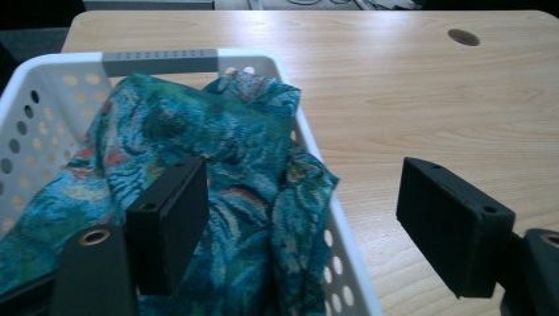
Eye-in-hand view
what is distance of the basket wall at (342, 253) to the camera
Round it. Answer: Approximately 13 cm
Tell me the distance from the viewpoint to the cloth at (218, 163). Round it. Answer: Approximately 15 cm
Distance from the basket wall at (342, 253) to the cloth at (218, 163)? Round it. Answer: Approximately 7 cm
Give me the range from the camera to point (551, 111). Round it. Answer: Approximately 35 cm
